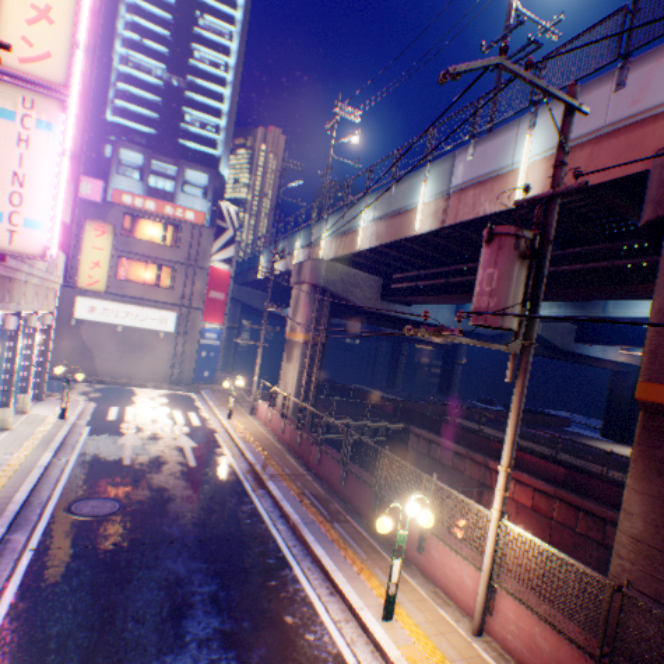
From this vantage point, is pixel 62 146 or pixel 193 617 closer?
pixel 193 617

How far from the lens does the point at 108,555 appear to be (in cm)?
936

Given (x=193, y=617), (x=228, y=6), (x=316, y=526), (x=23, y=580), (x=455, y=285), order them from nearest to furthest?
(x=193, y=617) < (x=23, y=580) < (x=316, y=526) < (x=455, y=285) < (x=228, y=6)

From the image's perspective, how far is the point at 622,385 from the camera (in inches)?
1482

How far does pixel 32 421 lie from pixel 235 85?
56290 millimetres

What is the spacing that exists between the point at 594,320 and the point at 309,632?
6984 mm

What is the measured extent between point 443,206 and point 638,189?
6.20 m

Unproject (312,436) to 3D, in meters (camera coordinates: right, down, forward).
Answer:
(-0.73, 4.26, 17.85)

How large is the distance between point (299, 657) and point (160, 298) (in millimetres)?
29651

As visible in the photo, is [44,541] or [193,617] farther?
[44,541]

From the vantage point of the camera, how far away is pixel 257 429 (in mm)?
22321

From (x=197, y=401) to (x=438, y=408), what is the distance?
1936 cm

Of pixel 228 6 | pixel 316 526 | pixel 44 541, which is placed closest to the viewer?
pixel 44 541

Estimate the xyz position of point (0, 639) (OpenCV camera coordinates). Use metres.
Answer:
(-4.88, 4.58, 6.70)

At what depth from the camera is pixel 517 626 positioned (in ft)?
23.3

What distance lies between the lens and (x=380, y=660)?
23.0ft

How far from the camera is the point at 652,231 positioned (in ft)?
26.1

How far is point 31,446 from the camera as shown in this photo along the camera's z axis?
593 inches

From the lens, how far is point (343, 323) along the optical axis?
176 ft

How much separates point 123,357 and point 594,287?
29.7m

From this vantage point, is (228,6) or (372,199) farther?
(228,6)

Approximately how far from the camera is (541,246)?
7779 millimetres

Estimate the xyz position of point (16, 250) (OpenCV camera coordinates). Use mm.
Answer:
(-6493, -1629, 9992)
